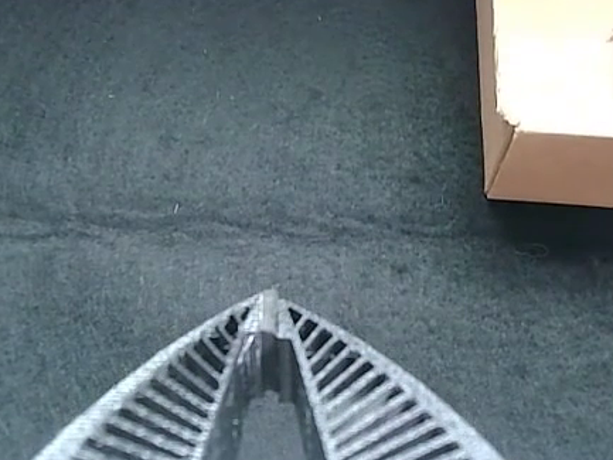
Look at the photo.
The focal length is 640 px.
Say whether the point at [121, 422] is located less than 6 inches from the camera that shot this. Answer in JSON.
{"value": true}
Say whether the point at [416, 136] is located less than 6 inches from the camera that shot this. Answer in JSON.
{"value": false}
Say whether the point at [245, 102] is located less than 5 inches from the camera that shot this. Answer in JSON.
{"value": false}
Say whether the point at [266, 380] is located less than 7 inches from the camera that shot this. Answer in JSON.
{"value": true}
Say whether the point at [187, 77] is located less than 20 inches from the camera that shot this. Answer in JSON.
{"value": true}
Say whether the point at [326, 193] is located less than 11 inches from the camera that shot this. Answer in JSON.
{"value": true}
